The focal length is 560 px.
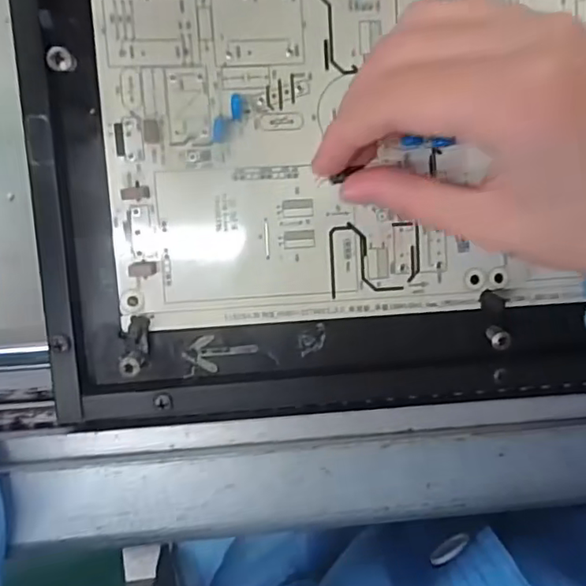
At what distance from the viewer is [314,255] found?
217 millimetres

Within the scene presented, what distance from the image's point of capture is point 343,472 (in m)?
0.219

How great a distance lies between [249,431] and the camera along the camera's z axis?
0.223m

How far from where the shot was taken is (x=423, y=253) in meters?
0.218

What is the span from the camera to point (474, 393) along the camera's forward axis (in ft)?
0.768

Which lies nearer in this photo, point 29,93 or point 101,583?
point 29,93

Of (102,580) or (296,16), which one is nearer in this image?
(296,16)

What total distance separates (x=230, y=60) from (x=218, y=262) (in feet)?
0.245

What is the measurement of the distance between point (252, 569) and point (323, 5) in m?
0.320

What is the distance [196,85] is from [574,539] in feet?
0.771

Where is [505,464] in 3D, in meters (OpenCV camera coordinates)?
(0.084, 0.067, 0.222)

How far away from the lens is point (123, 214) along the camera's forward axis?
210mm

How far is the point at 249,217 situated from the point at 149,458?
9.8 centimetres

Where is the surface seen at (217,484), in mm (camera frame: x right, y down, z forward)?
(-28, 72, 220)

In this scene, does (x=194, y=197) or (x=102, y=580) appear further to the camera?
(x=102, y=580)

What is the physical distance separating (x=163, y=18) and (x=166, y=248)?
0.083 m

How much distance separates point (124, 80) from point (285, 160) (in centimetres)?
6.4

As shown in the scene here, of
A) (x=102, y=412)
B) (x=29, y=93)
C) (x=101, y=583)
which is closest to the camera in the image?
(x=29, y=93)

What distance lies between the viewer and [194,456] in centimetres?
21.8

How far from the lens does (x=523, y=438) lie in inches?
8.74

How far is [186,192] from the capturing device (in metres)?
0.210

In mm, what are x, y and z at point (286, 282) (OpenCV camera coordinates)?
(-2, -4, 218)

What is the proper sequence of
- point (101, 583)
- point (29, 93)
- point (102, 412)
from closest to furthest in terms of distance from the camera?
point (29, 93) → point (102, 412) → point (101, 583)
